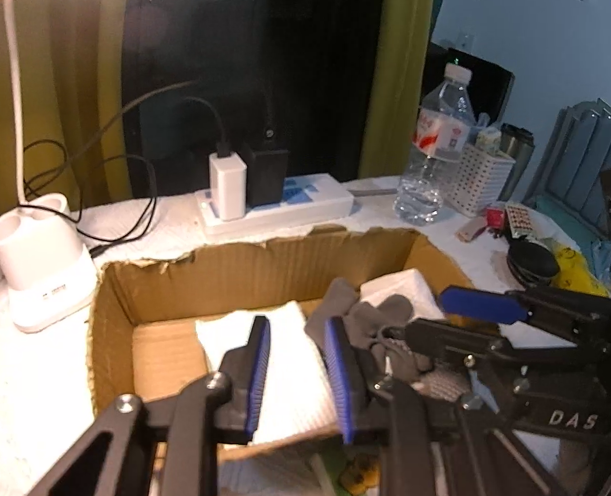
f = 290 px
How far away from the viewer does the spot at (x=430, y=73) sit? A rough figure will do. roughly 1.36 meters
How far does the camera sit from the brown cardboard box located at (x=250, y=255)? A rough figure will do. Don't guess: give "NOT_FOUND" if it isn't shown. roughly 0.20 meters
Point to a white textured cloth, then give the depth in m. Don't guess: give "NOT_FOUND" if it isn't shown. (x=288, y=374), 0.18 meters
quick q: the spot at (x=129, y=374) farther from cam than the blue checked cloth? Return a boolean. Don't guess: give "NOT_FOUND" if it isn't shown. NOT_FOUND
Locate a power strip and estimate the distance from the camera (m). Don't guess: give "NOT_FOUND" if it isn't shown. (x=298, y=212), 0.33 meters
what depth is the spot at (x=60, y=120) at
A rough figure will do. roughly 0.28 meters
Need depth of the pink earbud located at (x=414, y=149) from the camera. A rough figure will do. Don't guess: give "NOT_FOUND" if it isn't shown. NOT_FOUND
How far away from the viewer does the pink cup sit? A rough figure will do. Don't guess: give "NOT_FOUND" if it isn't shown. NOT_FOUND
